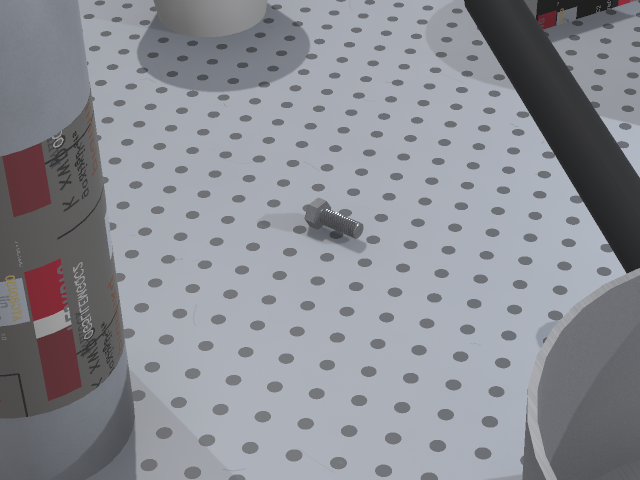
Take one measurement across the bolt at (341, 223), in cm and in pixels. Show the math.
Real size ~ 2.8 cm
Edges: (307, 208), (361, 232)
Size in pixels = sqrt((361 - 307)**2 + (232 - 208)**2) = 59 px
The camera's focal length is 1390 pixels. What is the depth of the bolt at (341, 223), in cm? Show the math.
Distance from the camera = focal length * real size / size in pixels = 1390 * 2.8 / 59 = 66.0 cm
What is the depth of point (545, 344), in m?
0.440
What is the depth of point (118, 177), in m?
0.687
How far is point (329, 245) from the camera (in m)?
0.640
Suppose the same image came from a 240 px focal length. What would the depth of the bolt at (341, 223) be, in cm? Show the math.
Distance from the camera = focal length * real size / size in pixels = 240 * 2.8 / 59 = 11.4 cm
